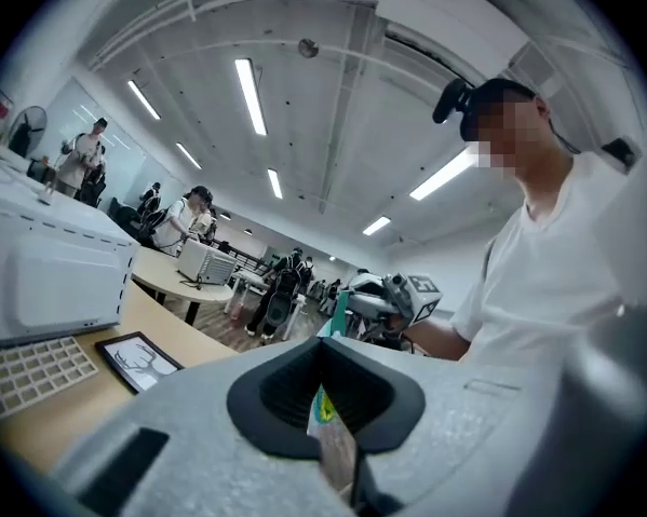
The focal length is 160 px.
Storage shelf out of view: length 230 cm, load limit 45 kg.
Say how far the point seen at (339,308) is from the surface at (188,137). I need it in centimetres. Answer in a sentence.
Answer: The distance is about 724 cm.
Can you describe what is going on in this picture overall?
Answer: A wide-angle view from a gripper shows a large, bright room with several people working or standing around tables. A person in a white T-shirt with gear on their head is close by on the right. On the left are a white boxy appliance, a white grid-like item and a dark-framed picture of antlers.
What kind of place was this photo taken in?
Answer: It was taken indoors, in a large room with white walls and tables.
Pick the nearer of the point seen at (339,308) and the surface at (216,127). Tell me briefly.
Answer: The point seen at (339,308), I think.
Give me the range from the camera to the surface at (251,193). I need it in centimetres. Tell me briefly.
Answer: 523 cm.
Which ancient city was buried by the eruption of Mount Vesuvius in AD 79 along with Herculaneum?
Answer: Pompeii was buried along with Herculaneum.
Which is closer to where the photo was taken from, the surface at (456,276) or the surface at (413,271)? Answer in a sentence.
Answer: That's the surface at (456,276).
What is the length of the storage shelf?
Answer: The storage shelf is 230 cm long.
